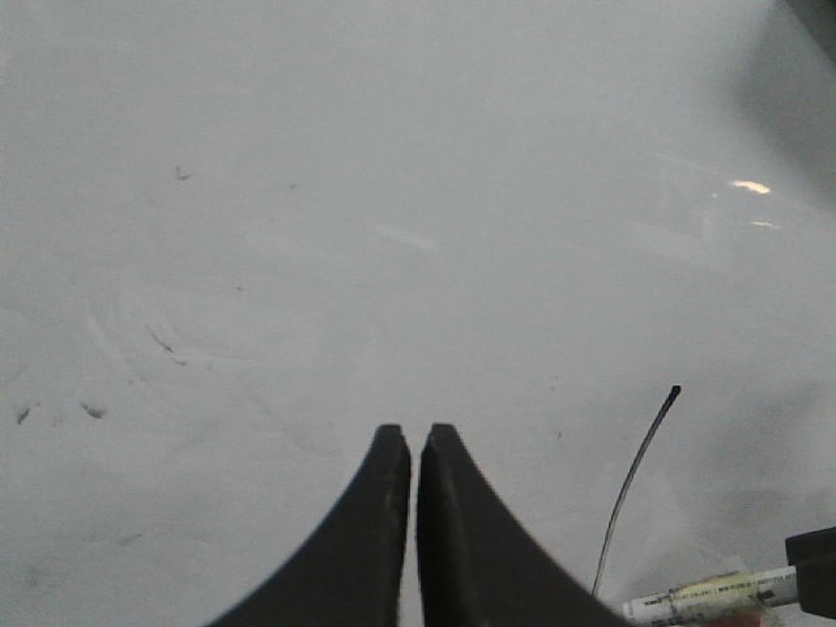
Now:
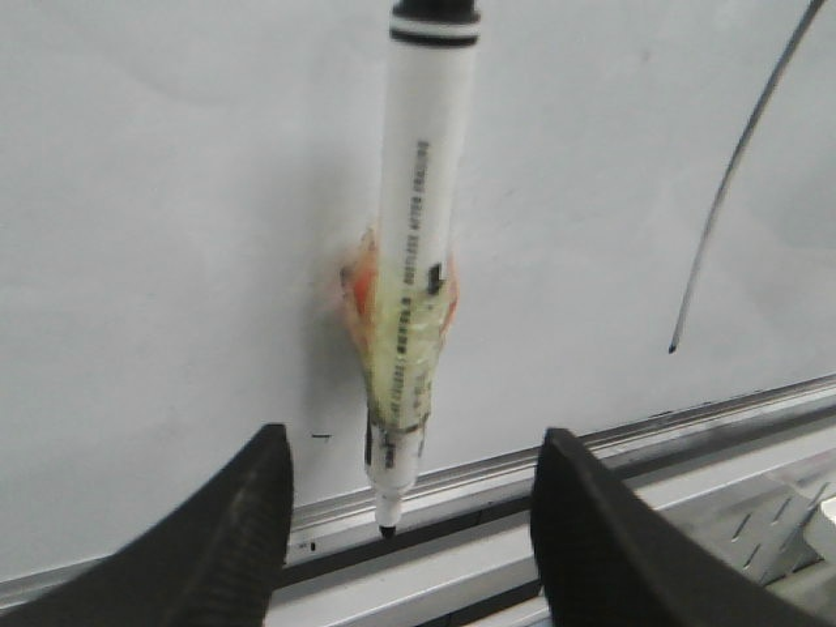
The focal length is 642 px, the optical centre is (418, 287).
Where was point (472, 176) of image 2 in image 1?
hidden
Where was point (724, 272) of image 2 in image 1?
[622, 564]
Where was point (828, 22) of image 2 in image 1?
[677, 417]
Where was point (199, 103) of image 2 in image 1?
[319, 455]
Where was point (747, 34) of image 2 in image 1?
[624, 424]
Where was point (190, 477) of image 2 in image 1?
out of view
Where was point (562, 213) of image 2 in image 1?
hidden
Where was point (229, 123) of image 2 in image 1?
[331, 464]
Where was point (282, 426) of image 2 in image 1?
on the gripper
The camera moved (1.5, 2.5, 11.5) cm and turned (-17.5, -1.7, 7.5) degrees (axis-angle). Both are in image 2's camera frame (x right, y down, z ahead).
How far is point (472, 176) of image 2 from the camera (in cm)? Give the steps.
Same point in image 1: hidden, so can't triangulate
Estimated depth ≈ 14.9 cm
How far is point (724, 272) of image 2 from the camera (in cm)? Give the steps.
Same point in image 1: (622, 564)
Lens distortion: small
Without the rotation = (622, 564) rotated by (17.5, 1.7, -7.5) degrees = (648, 327)
Disparity in x = 648 - 724 = -76 px
Pixels from centre = 648 - 418 = 230 px
Depth = (focal length · move right - pixels from centre · move ahead) / disparity = (642 · 1.5 - 230 · 11.5) / (-76) = (963 - 2645) / (-76) = -1682 / (-76) = 22.1 cm
